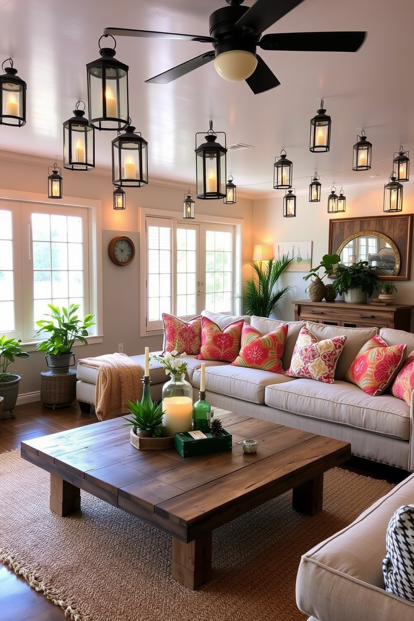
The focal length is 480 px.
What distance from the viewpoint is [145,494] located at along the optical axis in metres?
2.06

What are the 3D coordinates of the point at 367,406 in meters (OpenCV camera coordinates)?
(1.08, 0.65, 3.24)

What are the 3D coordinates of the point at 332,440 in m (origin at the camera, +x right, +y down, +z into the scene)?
(0.74, 0.76, 2.83)

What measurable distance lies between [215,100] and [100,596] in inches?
115

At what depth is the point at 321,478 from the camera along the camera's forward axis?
2777 millimetres

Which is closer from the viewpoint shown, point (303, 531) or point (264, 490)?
point (264, 490)

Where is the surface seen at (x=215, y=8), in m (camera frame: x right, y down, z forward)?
(0.04, -1.32, 2.12)

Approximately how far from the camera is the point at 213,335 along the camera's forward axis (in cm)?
478

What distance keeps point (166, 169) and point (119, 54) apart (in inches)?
121

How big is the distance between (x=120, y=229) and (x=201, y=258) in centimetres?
154

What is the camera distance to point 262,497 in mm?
2188

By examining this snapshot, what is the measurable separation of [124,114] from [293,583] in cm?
211

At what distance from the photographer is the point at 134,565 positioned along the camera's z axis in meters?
2.27

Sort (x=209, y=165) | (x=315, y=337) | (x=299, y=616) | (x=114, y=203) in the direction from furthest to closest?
(x=114, y=203) → (x=315, y=337) → (x=209, y=165) → (x=299, y=616)

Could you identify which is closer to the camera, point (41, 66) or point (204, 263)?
point (41, 66)

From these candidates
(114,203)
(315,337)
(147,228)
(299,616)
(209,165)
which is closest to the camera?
(299,616)

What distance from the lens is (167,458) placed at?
2473mm

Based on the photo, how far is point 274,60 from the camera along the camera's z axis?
2.63 metres

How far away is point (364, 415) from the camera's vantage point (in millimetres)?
3221

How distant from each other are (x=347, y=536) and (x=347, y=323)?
468cm

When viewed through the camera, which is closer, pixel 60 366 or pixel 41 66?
pixel 41 66

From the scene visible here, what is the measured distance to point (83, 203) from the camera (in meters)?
5.40

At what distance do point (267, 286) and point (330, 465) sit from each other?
481 cm
